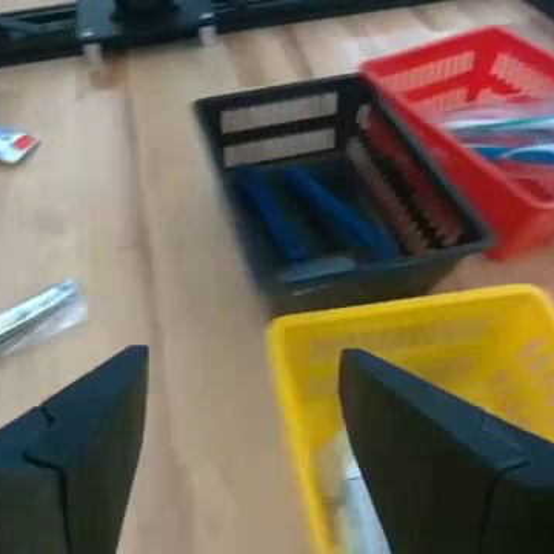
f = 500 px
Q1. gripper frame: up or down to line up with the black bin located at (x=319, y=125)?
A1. up

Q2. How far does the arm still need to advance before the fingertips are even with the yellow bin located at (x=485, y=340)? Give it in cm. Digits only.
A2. 9.6

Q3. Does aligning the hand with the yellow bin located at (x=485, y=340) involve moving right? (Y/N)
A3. Y

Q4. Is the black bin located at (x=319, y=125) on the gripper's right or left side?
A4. right

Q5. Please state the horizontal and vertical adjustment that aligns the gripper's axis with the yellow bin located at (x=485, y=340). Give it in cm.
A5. 10.9 right / 4.4 down

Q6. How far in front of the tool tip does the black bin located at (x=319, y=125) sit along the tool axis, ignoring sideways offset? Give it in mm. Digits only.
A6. 247

